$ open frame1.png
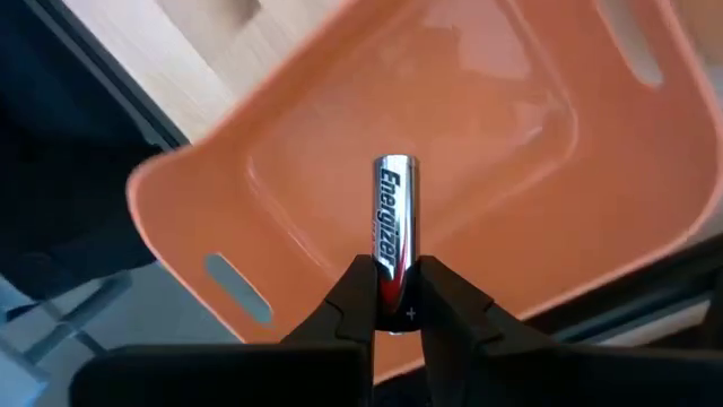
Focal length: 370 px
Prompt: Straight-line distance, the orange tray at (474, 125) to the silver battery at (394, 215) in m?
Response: I'd say 0.116 metres.

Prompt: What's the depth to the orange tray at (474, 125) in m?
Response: Its depth is about 0.193 metres.

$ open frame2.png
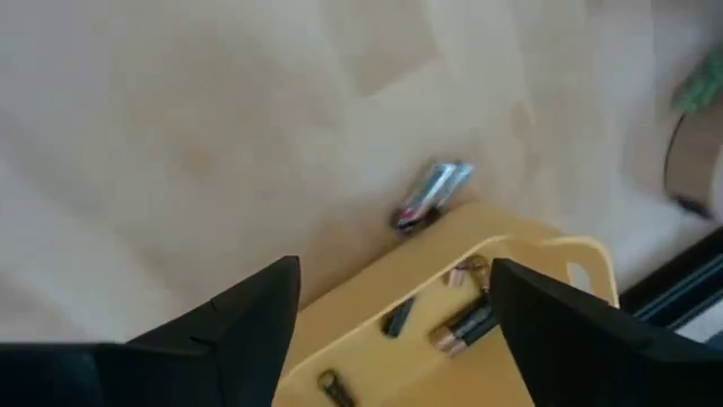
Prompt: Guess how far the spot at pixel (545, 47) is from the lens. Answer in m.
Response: Approximately 0.208 metres.

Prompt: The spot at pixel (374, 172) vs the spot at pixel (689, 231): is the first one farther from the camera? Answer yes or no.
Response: no

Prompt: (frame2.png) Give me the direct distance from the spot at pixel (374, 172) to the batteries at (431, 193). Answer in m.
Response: Just about 0.035 metres.

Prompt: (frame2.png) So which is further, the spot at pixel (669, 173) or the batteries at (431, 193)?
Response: It would be the spot at pixel (669, 173).

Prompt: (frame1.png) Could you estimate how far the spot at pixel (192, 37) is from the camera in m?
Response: Around 0.198 metres.

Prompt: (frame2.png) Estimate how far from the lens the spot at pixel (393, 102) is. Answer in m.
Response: The depth is 0.192 metres.

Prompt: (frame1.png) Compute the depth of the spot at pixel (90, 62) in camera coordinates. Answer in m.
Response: About 0.212 metres from the camera.

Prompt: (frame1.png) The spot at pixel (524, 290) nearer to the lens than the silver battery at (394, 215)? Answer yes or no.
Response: no

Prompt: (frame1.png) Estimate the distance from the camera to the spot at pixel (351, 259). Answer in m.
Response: 0.235 metres from the camera.

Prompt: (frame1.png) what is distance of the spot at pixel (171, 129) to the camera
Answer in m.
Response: Depth: 0.222 metres.

